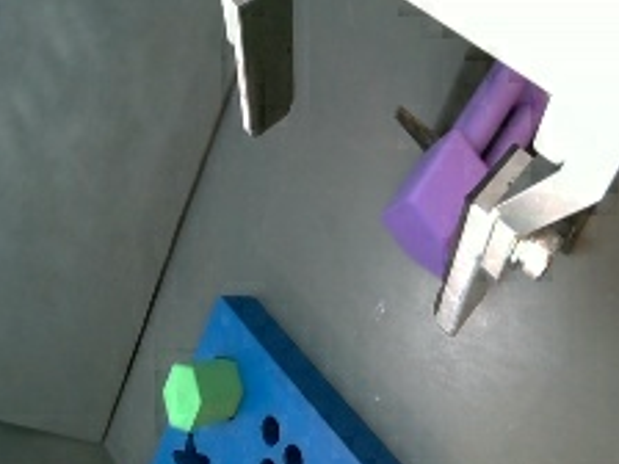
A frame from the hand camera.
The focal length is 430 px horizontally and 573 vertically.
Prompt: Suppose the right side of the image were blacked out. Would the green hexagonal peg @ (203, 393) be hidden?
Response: No.

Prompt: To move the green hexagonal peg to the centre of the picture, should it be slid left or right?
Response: Right.

